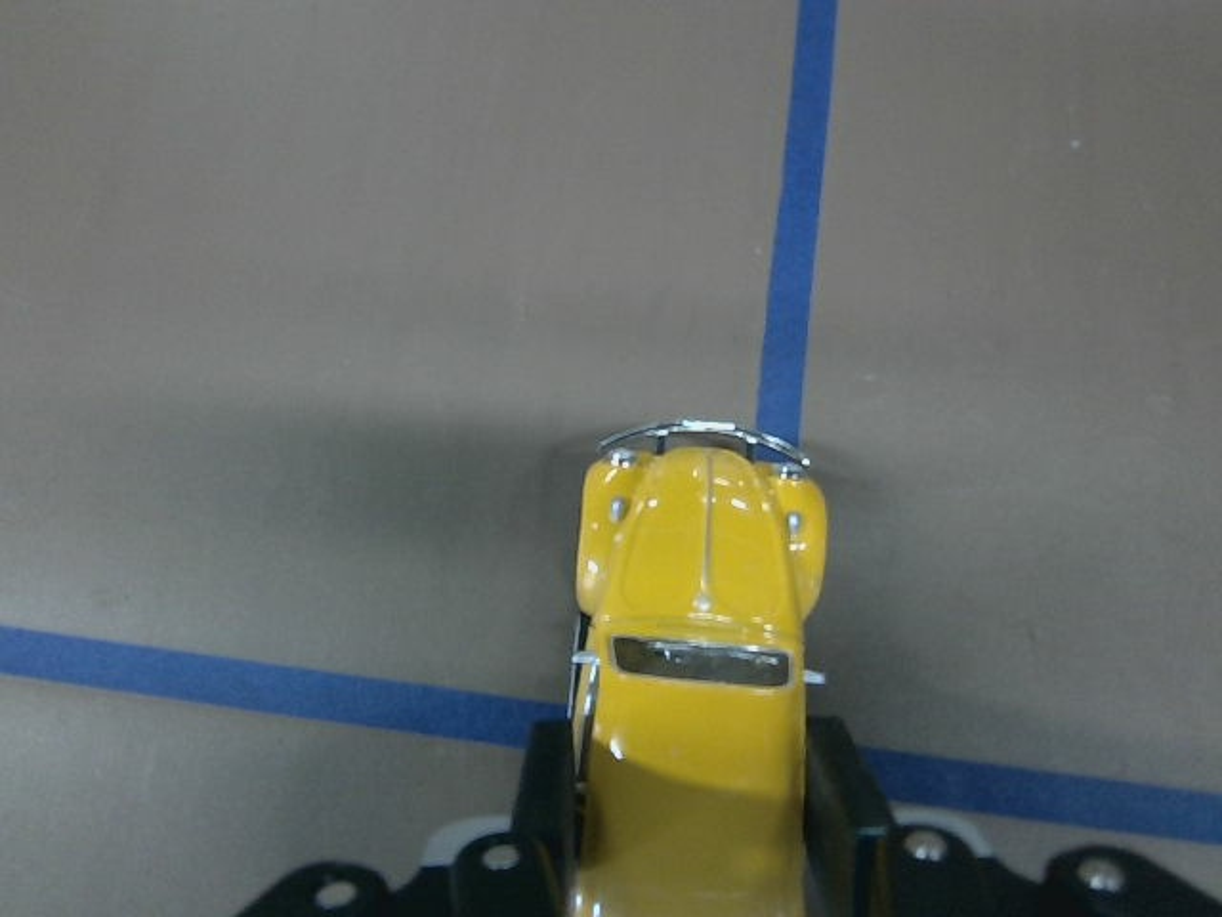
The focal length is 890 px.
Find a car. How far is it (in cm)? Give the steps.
Pixel: (701, 612)
Edge pixels: (573, 665), (802, 678)
Size in the image = √((802 − 573)² + (678 − 665)²) = 229 px
Physical size ≈ 3.9 cm
Distance = focal length × physical size ÷ size in the image = 890 × 3.9 ÷ 229 = 15.2 cm
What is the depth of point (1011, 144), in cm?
22.3
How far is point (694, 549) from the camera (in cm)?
15.3
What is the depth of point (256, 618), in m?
0.20
